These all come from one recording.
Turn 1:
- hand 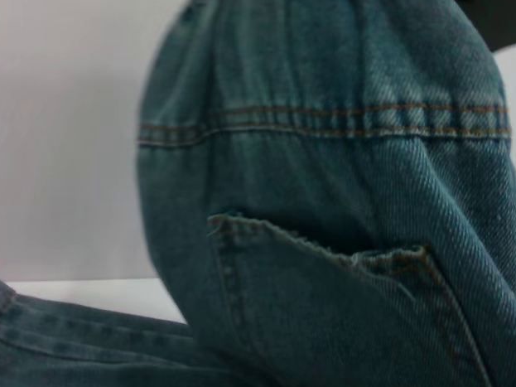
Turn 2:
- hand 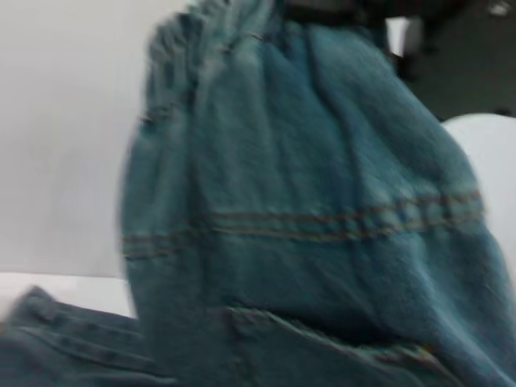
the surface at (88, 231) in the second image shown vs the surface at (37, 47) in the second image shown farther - the surface at (88, 231) in the second image shown
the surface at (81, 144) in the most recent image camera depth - 34.1 cm
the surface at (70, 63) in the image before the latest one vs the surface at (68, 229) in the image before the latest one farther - the surface at (68, 229) in the image before the latest one
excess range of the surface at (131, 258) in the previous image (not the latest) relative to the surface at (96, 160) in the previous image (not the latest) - 5.4 cm
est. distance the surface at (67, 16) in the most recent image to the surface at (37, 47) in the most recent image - 2.6 cm
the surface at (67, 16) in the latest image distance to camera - 30.1 cm
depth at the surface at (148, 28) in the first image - 32.6 cm
